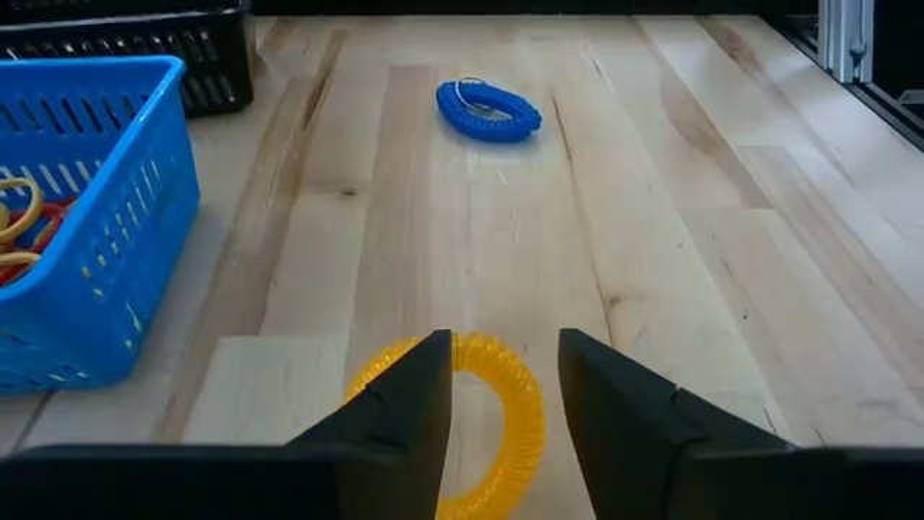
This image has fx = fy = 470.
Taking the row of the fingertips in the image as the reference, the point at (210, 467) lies below it.
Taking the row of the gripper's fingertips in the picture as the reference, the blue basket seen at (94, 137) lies above it.
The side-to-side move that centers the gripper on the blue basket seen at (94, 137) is 154 mm to the left.
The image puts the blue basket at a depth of 178 mm.
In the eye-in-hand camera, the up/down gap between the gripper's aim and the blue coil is 39 mm up.
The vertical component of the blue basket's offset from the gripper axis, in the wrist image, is 40 mm up.
